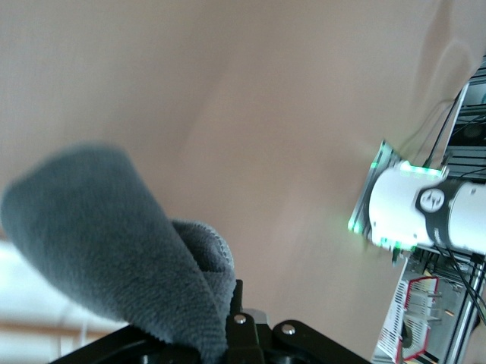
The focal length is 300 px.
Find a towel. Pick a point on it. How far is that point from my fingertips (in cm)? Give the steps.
Where the fingertips would meet: at (226, 296), depth ~ 16.4 cm
Towel: at (113, 243), depth ~ 12.3 cm
Forward = object depth - fingertip depth = 12.3 - 16.4 = -4.1 cm
Right of the fingertips ~ -4.5 cm
Down from the fingertips ~ -3.8 cm
Straight-line distance = sqrt(forward**2 + right**2 + down**2) = sqrt((-4.1)**2 + (-4.5)**2 + (-3.8)**2) = 7.2 cm
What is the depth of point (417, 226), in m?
0.52
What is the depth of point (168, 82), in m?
0.35
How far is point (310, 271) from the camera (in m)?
0.52
